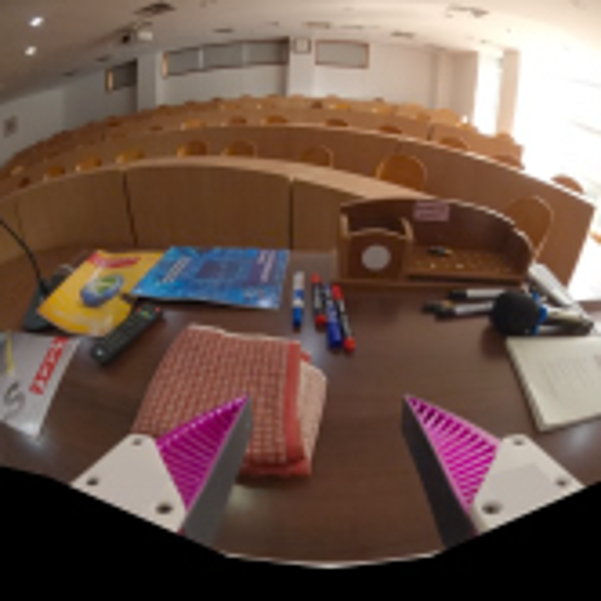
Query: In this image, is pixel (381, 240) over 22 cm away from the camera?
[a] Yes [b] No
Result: [a] Yes
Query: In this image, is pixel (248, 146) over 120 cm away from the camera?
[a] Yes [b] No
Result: [a] Yes
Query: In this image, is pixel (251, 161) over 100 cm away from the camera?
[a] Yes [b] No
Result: [a] Yes
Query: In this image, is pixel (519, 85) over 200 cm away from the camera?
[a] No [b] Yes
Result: [b] Yes
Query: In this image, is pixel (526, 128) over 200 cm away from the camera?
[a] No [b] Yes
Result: [b] Yes
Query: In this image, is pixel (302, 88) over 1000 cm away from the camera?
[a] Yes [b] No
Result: [b] No
